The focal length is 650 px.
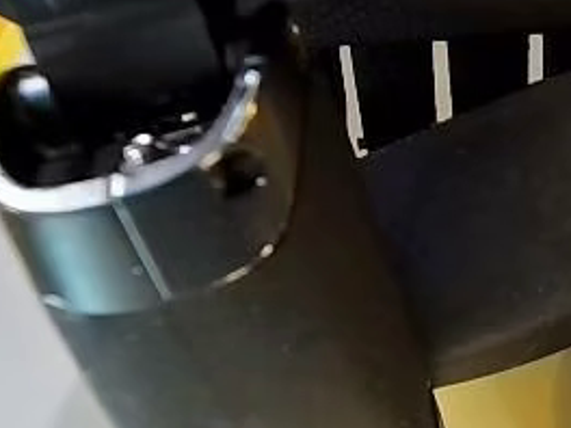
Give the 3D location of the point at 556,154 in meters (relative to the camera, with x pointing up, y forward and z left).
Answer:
(0.008, 0.080, -0.035)

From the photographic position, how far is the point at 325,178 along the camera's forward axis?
0.216 ft

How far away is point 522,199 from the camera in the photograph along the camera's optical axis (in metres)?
0.08

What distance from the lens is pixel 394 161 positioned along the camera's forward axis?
0.262 feet

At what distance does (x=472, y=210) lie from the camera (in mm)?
79

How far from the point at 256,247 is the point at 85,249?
0.048ft

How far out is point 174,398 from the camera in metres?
0.07

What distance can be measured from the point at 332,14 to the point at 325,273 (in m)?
0.03

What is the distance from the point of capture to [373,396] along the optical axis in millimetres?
71

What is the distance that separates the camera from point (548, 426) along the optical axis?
0.15 meters

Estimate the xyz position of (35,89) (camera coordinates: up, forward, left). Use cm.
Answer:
(1.2, 6.9, 2.3)

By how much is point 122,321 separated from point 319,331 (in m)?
0.02

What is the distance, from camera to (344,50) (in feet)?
0.35

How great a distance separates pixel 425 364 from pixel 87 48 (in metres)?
0.05

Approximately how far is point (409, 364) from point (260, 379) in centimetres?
1.8

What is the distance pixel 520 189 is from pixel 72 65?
5.2 cm

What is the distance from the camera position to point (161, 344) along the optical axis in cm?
6.7

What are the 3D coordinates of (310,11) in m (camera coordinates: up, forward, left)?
(0.020, 0.066, -0.003)
